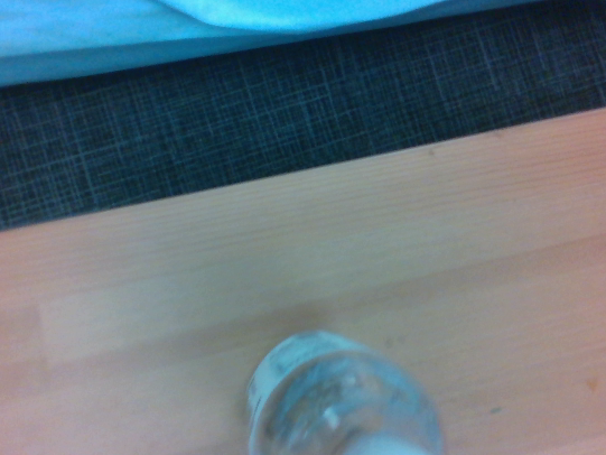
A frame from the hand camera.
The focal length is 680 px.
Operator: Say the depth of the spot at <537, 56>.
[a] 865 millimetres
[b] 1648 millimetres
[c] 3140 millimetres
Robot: a
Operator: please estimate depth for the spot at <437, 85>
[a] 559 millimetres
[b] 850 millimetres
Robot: b
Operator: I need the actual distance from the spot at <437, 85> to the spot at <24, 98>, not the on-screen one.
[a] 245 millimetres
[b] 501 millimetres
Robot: b
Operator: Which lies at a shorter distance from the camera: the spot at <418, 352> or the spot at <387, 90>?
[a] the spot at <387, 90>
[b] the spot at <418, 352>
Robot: b
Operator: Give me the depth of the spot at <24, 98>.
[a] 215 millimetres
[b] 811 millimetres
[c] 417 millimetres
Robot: b
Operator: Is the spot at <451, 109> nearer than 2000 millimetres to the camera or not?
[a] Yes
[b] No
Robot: a
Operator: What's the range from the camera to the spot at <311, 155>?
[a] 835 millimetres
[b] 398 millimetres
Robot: a
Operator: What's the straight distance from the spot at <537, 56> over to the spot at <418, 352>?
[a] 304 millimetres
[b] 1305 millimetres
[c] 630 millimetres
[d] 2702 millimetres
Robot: c
